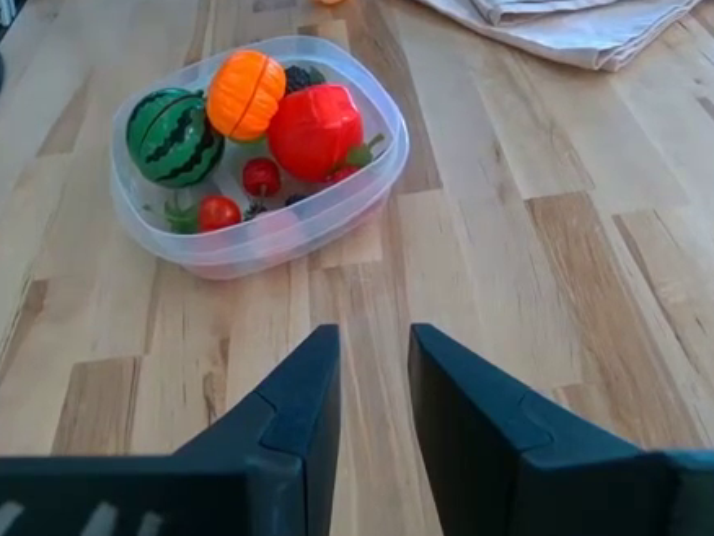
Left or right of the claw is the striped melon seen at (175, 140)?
left
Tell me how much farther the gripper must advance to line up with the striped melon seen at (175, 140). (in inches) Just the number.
8.2
